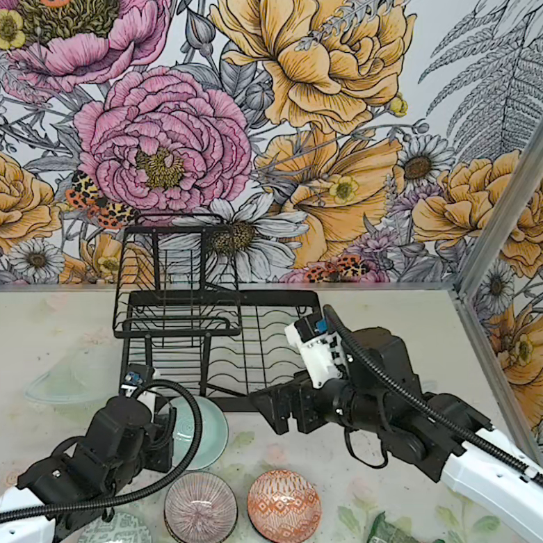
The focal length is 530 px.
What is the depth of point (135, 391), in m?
0.687
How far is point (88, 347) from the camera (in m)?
1.125
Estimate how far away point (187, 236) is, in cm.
116.8
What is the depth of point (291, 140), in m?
1.003
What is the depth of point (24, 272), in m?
1.254
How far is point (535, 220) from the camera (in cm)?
104.2
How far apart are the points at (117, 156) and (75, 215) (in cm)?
17.1
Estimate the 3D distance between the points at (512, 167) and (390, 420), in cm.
75.9
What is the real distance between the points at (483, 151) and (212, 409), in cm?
74.3
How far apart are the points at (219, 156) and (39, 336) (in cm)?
53.5
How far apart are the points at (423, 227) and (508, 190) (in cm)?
17.1
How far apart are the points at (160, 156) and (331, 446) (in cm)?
64.0
